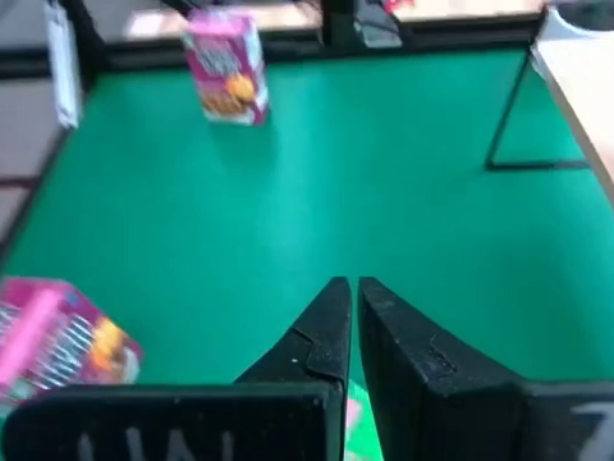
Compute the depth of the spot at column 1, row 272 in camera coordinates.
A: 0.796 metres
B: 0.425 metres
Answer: B
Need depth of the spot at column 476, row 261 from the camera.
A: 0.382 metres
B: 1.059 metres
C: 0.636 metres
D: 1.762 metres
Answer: A
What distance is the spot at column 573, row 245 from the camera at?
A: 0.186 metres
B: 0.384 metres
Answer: B
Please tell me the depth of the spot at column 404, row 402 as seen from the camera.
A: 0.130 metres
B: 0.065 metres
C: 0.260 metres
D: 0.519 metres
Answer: B
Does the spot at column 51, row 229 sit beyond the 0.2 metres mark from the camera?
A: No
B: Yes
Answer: B
